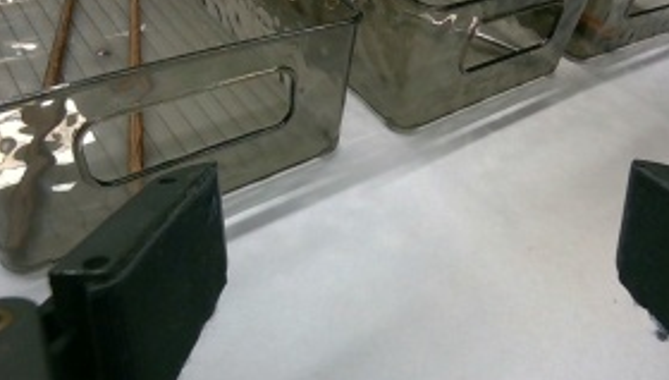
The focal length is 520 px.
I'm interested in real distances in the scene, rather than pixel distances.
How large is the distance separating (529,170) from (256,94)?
15.4 centimetres

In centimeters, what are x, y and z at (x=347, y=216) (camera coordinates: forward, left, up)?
(23.7, -0.7, -1.2)

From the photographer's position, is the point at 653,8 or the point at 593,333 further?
the point at 653,8

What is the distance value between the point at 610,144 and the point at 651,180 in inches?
9.57

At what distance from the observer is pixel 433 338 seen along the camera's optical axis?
0.652ft

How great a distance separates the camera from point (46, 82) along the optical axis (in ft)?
0.897

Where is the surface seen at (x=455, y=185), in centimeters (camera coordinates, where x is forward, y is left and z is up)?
(25.9, -6.1, 0.3)

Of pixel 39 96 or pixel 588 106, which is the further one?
pixel 588 106

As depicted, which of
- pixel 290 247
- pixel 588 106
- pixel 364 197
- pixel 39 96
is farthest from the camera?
pixel 588 106

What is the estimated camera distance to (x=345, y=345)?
0.636ft

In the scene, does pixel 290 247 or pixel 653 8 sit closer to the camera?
pixel 290 247

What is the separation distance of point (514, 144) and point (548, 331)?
0.118 meters

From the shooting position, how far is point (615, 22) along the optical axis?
0.348 meters

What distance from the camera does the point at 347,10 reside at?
0.721 ft

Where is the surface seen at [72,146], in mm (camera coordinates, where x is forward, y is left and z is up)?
(177, 85, 14)

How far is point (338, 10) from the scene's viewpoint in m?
0.225

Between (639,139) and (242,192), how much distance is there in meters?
0.240

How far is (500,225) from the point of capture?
0.243 metres

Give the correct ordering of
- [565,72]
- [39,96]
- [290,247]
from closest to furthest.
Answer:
[39,96] → [290,247] → [565,72]

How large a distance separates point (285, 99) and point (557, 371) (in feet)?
0.513

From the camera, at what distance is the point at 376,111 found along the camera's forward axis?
29.1 centimetres

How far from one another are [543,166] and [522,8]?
0.087 meters

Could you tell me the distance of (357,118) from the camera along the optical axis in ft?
0.946
